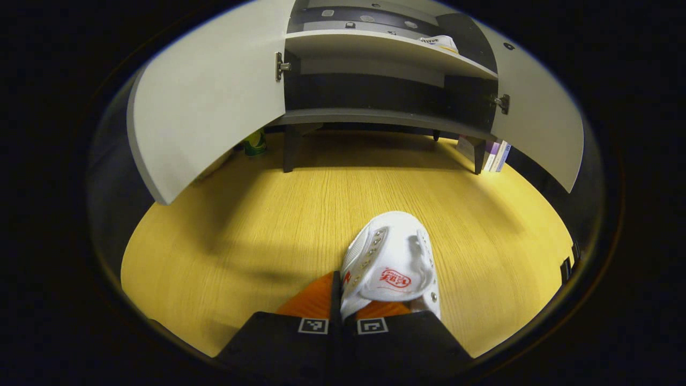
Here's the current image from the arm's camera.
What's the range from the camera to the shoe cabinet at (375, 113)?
~267 mm

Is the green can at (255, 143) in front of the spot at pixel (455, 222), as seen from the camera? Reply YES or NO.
NO

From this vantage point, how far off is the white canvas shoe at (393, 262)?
~120 mm

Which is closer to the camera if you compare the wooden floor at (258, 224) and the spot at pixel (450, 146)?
the wooden floor at (258, 224)

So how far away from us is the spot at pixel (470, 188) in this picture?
~300 mm

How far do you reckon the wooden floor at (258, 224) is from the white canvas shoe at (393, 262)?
~192 mm

